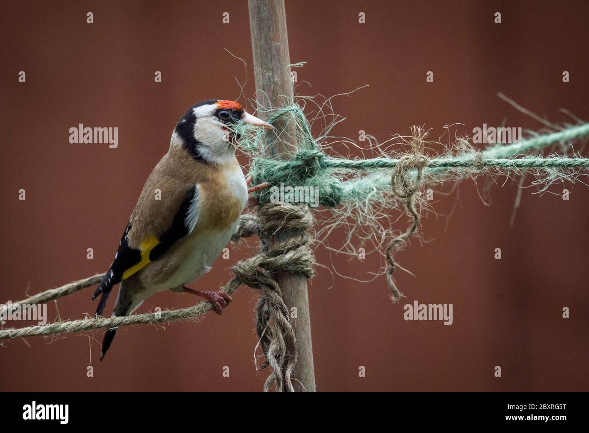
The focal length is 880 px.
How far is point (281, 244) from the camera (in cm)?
35.2
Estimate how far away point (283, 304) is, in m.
0.346
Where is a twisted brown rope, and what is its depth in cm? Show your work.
Position in the image: (408, 195)
Endpoints: (392, 300), (417, 128)
Apparent span = √((417 − 392)² + (300 − 128)²) = 174 px
Real span ≈ 6.8 cm
Distance from the camera = focal length × real span / apparent span = 880 × 6.8 / 174 = 34.4 cm
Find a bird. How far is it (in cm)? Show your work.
Position in the image: (182, 212)
Endpoints: (100, 359), (238, 103)
Apparent span = √((238 − 100)² + (359 − 103)²) = 291 px
Real span ≈ 12.6 cm
Distance from the camera = focal length × real span / apparent span = 880 × 12.6 / 291 = 38.1 cm
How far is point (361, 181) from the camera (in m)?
0.379
